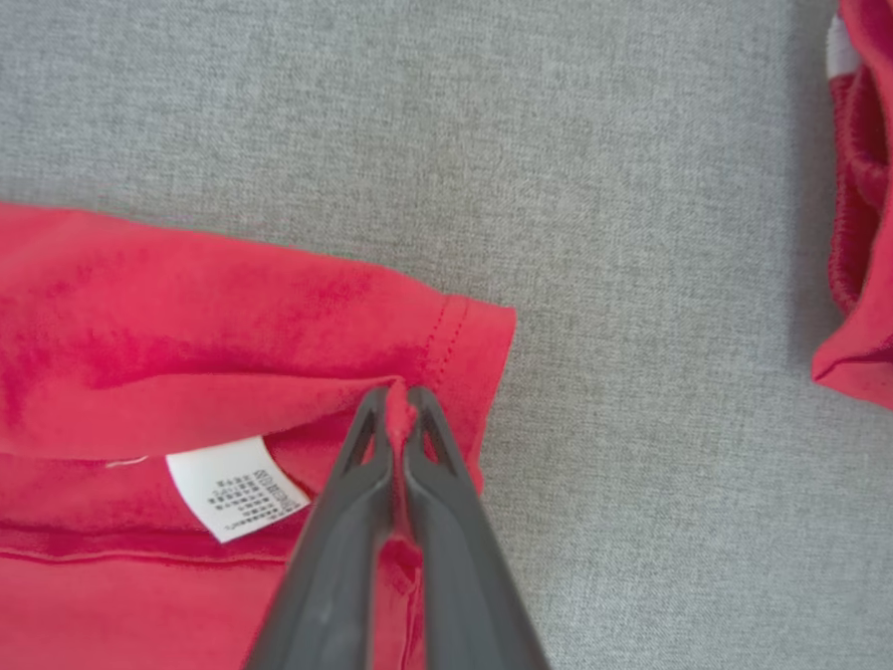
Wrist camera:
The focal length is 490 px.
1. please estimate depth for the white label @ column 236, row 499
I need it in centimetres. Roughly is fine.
The white label @ column 236, row 499 sits about 12 cm away.
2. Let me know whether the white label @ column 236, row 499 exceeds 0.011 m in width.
yes
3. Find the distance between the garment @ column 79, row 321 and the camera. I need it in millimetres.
The garment @ column 79, row 321 sits about 118 mm away.
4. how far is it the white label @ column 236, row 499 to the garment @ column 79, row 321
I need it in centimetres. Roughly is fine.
Around 6 cm, point to point.
